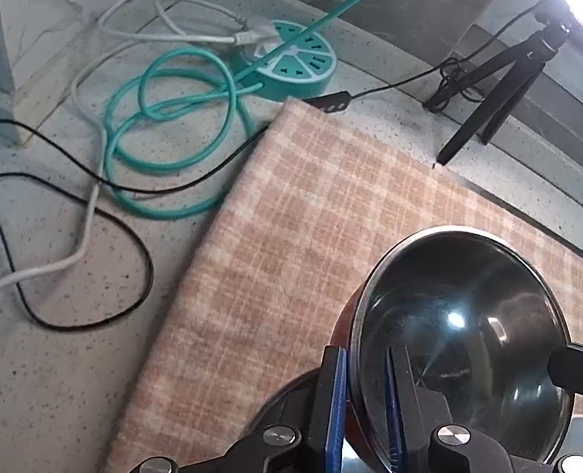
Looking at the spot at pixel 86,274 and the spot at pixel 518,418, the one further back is the spot at pixel 86,274.
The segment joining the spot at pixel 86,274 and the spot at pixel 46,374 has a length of 81 millimetres.
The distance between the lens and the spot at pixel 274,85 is 393 millimetres.
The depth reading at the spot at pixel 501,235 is 371 millimetres.
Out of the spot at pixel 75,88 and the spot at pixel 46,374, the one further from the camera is the spot at pixel 75,88.
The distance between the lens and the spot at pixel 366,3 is 416 millimetres.
